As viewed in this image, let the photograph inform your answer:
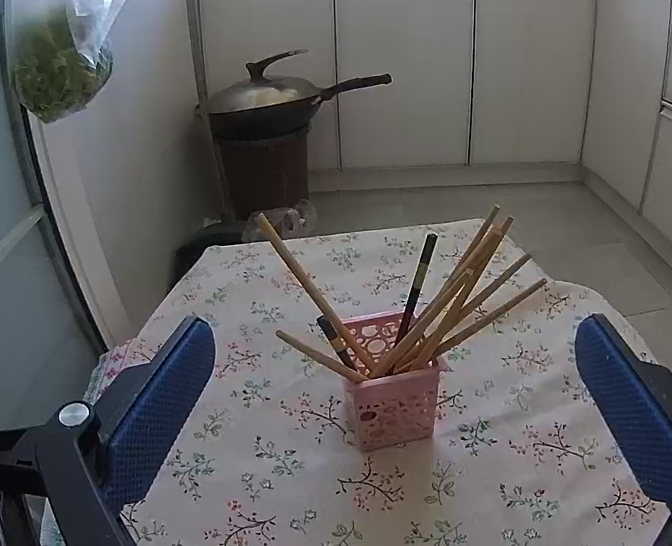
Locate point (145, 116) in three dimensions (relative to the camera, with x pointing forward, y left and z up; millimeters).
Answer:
(859, 422, 317)

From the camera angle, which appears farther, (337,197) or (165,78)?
(337,197)

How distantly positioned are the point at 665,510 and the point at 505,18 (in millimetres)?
1256

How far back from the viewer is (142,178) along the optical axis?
87.0 centimetres

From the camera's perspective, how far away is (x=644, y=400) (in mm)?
73

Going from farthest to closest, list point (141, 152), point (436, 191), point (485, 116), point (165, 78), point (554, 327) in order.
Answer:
point (436, 191), point (485, 116), point (165, 78), point (141, 152), point (554, 327)

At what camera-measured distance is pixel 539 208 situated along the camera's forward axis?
4.095 feet

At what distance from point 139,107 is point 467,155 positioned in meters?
0.973

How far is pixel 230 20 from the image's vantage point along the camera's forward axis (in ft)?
3.601

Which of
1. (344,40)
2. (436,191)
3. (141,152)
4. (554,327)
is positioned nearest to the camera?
(554,327)

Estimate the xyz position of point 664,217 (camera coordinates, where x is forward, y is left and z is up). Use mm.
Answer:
(888, -814, 109)

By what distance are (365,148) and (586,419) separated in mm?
1106

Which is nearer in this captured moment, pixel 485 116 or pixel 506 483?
pixel 506 483

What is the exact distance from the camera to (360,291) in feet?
1.830

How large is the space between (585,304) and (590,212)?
87.3cm

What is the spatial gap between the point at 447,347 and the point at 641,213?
1019mm

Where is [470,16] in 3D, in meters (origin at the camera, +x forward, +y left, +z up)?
(1.065, -0.370, 0.719)

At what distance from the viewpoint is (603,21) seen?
3.232ft

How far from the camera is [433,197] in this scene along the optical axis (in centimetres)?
135.8

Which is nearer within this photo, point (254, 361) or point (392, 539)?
point (392, 539)

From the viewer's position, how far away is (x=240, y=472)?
363mm

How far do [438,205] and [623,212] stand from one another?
575 mm

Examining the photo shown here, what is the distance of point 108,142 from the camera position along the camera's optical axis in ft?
2.342
